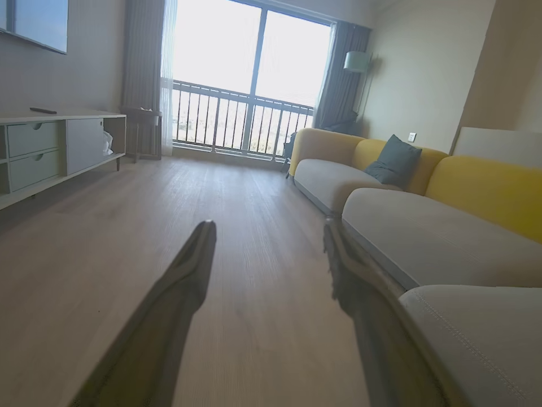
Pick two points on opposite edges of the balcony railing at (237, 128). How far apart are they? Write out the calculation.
True span ≈ 71.6 cm
Endpoints: (233, 150), (244, 94)
Span in the image = √((244 - 233)² + (150 - 94)²) = 57 px
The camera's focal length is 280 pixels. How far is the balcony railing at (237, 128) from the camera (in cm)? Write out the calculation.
Depth = focal length · true span / span in the image = 280 · 71.6 / 57 = 351.7 cm
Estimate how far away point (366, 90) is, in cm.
334.6
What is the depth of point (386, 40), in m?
3.058
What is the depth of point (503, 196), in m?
1.363
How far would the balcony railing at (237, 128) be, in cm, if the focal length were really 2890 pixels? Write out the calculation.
Depth = focal length · true span / span in the image = 2890 · 71.6 / 57 = 3630.2 cm
